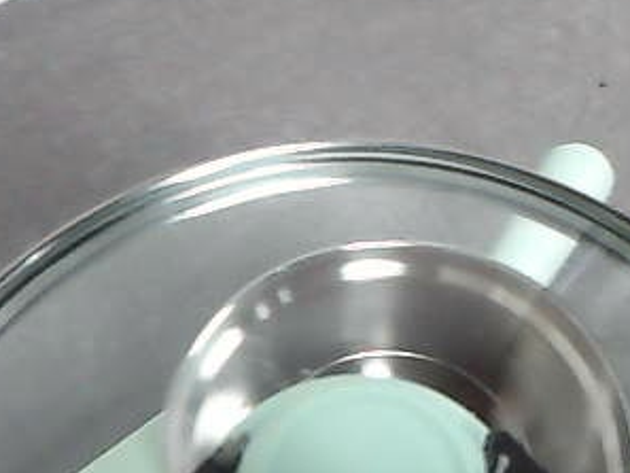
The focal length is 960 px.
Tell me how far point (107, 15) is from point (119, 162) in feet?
0.38

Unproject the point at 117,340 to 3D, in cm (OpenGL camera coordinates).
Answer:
(-9.1, -4.8, -45.3)

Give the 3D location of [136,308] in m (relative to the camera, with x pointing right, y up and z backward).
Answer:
(-0.082, -0.033, -0.450)

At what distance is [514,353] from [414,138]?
15.34 inches

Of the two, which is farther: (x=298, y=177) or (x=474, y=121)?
(x=474, y=121)

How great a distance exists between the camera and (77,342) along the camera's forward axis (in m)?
0.46

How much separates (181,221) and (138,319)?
285 mm

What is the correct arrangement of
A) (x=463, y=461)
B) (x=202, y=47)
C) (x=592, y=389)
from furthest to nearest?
(x=202, y=47) > (x=592, y=389) > (x=463, y=461)

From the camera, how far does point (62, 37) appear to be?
0.60 metres

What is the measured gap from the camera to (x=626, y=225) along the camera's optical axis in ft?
0.56

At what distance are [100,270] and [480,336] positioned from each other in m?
0.07

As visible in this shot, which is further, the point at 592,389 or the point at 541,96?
the point at 541,96

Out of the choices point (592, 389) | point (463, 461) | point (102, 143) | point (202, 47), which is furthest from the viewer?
point (202, 47)

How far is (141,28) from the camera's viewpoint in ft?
1.97

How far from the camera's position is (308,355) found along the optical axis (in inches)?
7.18

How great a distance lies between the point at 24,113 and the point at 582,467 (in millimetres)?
467

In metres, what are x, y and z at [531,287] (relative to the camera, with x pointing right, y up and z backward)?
(0.039, -0.009, -0.170)

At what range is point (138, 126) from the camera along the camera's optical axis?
1.836 feet

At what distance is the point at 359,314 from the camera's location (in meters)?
0.18

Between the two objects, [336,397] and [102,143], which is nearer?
[336,397]

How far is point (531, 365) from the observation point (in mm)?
172

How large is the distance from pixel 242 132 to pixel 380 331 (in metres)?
0.39

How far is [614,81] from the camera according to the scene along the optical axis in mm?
578
